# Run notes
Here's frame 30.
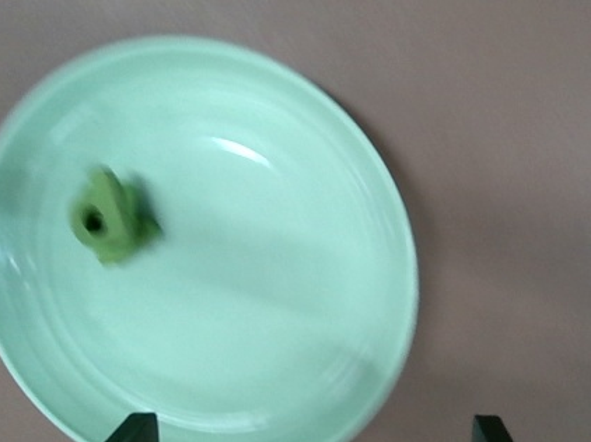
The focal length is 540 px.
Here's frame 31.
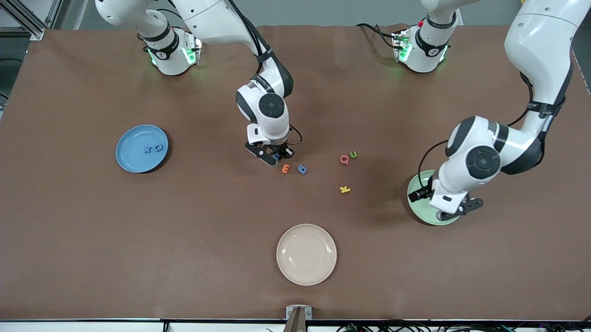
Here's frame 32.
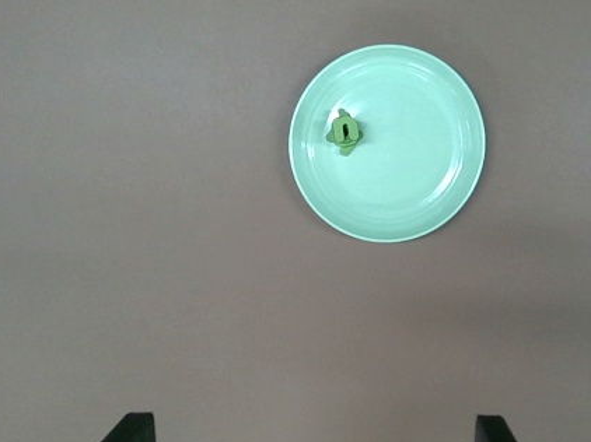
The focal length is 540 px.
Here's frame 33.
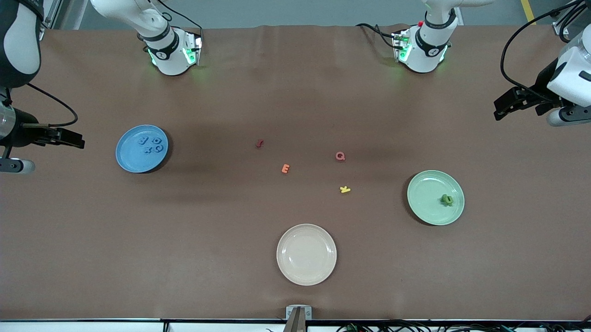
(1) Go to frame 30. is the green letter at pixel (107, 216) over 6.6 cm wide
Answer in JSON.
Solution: {"answer": false}
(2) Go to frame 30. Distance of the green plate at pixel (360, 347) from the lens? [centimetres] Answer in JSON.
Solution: {"answer_cm": 24.9}
